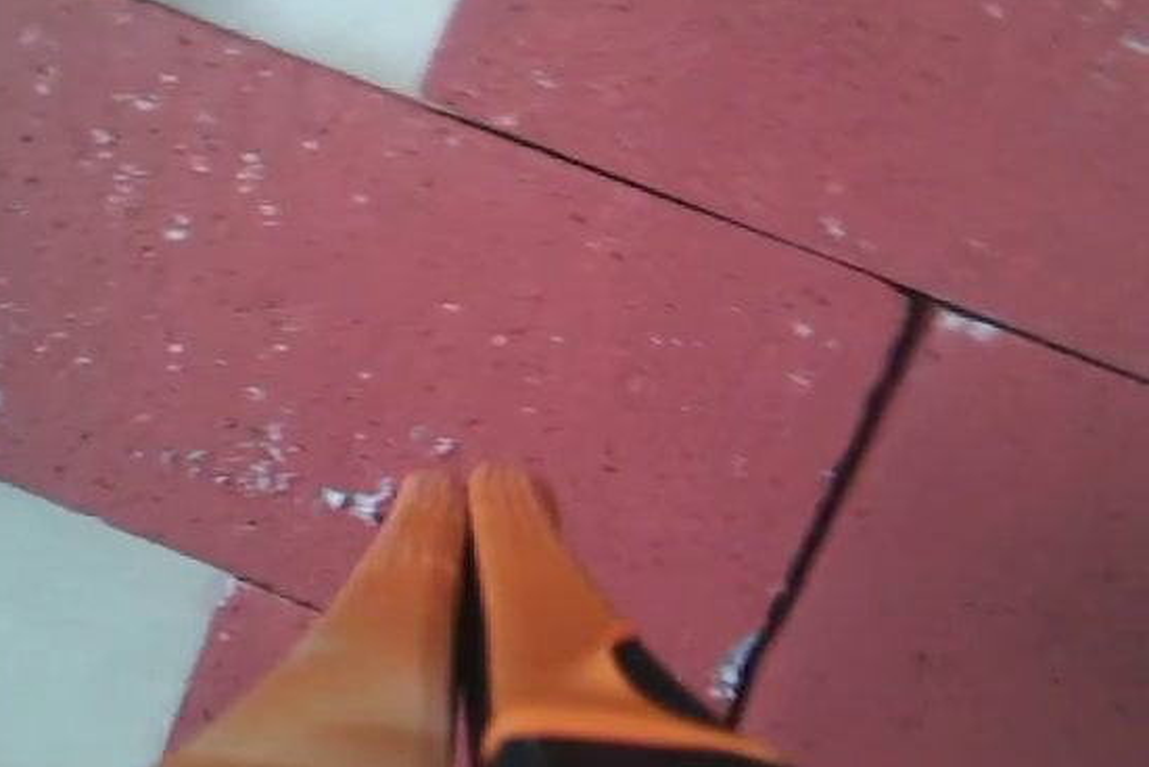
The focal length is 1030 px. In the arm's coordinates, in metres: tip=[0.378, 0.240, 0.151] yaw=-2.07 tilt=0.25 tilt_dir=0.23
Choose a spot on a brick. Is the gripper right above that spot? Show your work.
Brick: at (955, 671)
Where the gripper would land: (552, 323)
Gap right in the picture ≈ 0.094 m
Gap up in the picture ≈ -0.074 m
Picture right, in the arm's axes = (cos(yaw), sin(yaw)) = (cos(-2.07), sin(-2.07)) = (-0.479, -0.878)
Picture up, in the arm's axes = (-sin(yaw), cos(yaw)) = (0.878, -0.479)
Move = gap right * picture right + gap up * picture up = 0.094 * (-0.479, -0.878) + (-0.074) * (0.878, -0.479) = (-0.110, -0.047) m
Target = tip + move = (0.378, 0.240) + (-0.110, -0.047) = (0.268, 0.193) m
Length of the move = sqrt((-0.110)^2 + (-0.047)^2) = 0.120 m
Lined up (within 0.02 m)? 0.120 >= 0.02, so no
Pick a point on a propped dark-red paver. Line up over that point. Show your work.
Propped dark-red paver: at (184, 283)
Where the gripper would land: (552, 323)
Gap right in the picture ≈ -0.087 m
Gap up in the picture ≈ 0.006 m
Picture right, in the arm's axes = (cos(yaw), sin(yaw)) = (cos(-2.07), sin(-2.07)) = (-0.479, -0.878)
Picture up, in the arm's axes = (-sin(yaw), cos(yaw)) = (0.878, -0.479)
Move = gap right * picture right + gap up * picture up = -0.087 * (-0.479, -0.878) + 0.006 * (0.878, -0.479) = (0.047, 0.074) m
Target = tip + move = (0.378, 0.240) + (0.047, 0.074) = (0.425, 0.314) m
Length of the move = sqrt(0.047^2 + 0.074^2) = 0.088 m
Lined up before the move (within 0.02 m)? 0.088 >= 0.02, so no
